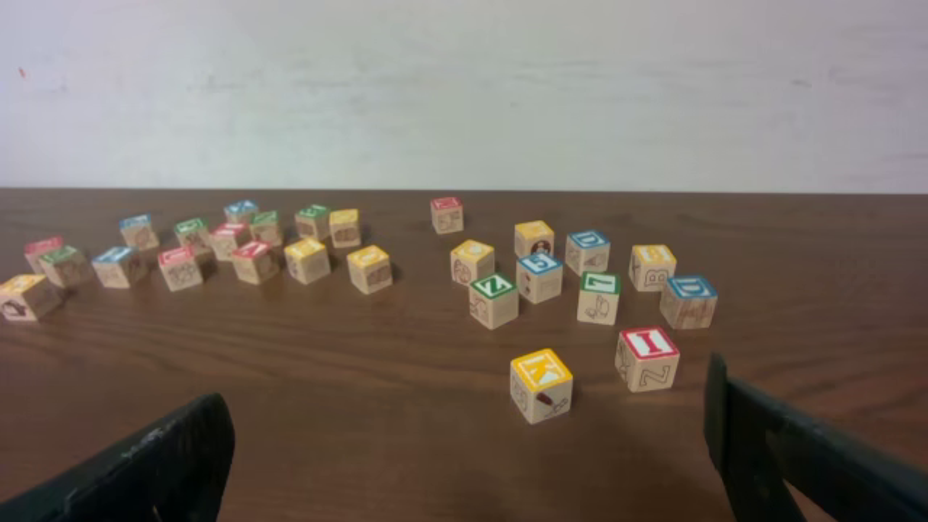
Query: To tap the blue-lettered block @ x=690, y=296 on the edge nearest to the gripper, which edge should the gripper aim for, left or right as seen by the camera?
Result: left
Query: After a quarter turn to the right, which edge would the blue-lettered block @ x=690, y=296 be closer to, the top or bottom?
Result: bottom
Query: Is the yellow block @ x=543, y=370 in the direction the gripper goes when it moves right in the camera image?
Result: yes
